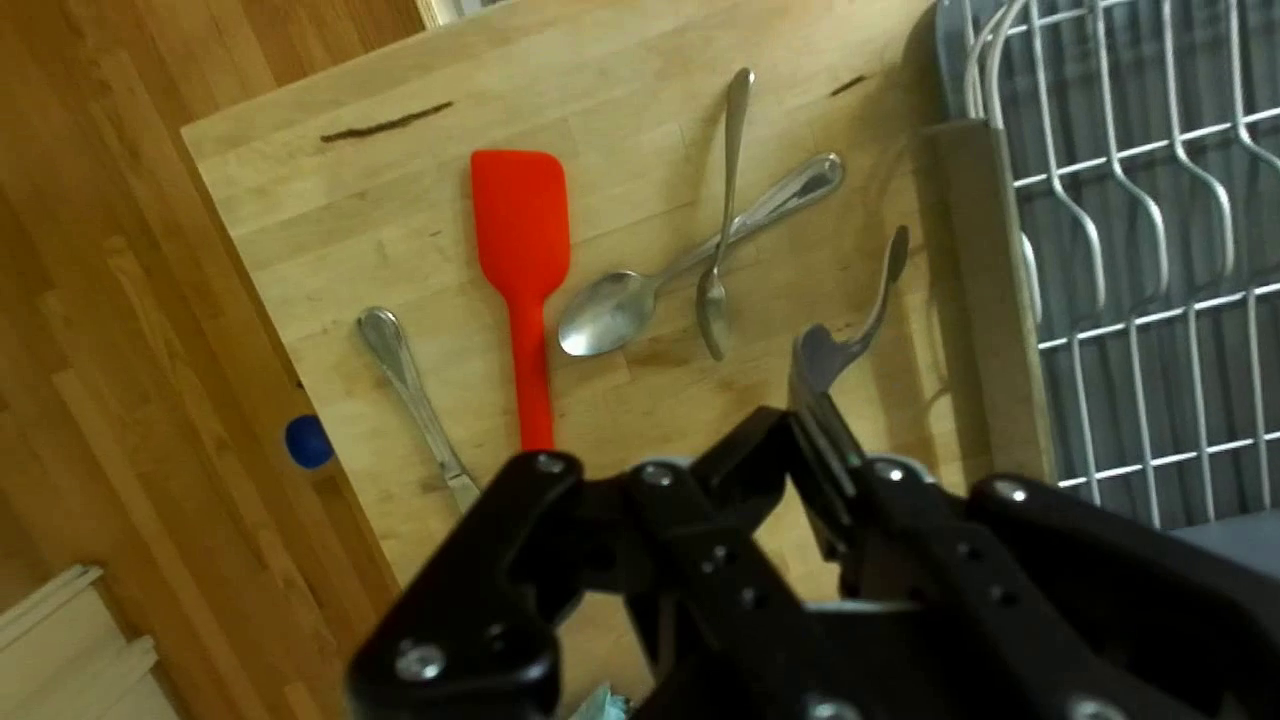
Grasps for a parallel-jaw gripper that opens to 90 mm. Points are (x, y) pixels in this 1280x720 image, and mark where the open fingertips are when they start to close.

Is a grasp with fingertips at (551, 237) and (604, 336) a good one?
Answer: No

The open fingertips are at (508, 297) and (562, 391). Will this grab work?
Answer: No

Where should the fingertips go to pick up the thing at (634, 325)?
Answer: [[584, 266], [633, 353]]

